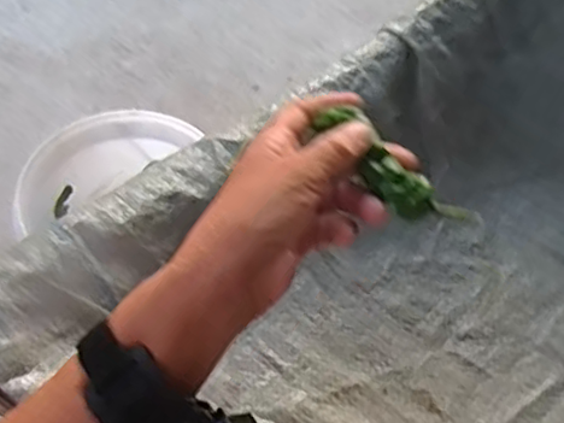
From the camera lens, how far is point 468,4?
0.57m

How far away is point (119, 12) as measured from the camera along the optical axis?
4.315 feet

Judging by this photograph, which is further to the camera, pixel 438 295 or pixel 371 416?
pixel 438 295

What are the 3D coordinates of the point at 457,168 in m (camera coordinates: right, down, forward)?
(0.143, -0.037, 0.588)

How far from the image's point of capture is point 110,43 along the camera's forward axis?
1.27 meters

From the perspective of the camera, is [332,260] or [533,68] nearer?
[332,260]

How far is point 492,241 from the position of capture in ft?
1.87

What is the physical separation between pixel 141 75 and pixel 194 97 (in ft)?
0.37

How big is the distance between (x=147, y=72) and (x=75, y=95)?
14.8cm

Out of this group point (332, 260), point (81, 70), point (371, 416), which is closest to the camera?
point (371, 416)

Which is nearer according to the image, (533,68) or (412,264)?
(412,264)

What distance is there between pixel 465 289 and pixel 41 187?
0.54 meters

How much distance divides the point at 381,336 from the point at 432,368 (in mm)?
39

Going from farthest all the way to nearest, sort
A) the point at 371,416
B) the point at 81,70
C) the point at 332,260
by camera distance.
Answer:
1. the point at 81,70
2. the point at 332,260
3. the point at 371,416

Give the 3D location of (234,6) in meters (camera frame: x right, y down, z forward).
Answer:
(-0.098, -0.425, 1.412)

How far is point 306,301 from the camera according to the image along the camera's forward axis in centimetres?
51.4

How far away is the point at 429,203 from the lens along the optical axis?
394mm

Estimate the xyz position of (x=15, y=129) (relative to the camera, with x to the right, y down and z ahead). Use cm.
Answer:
(-44.2, -13.5, 112.3)

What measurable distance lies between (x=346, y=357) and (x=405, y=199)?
16.2 centimetres

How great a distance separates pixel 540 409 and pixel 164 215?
0.28 m

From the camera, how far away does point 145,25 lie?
130.9cm

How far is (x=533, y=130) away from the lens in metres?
0.62

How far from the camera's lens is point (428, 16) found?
559 mm
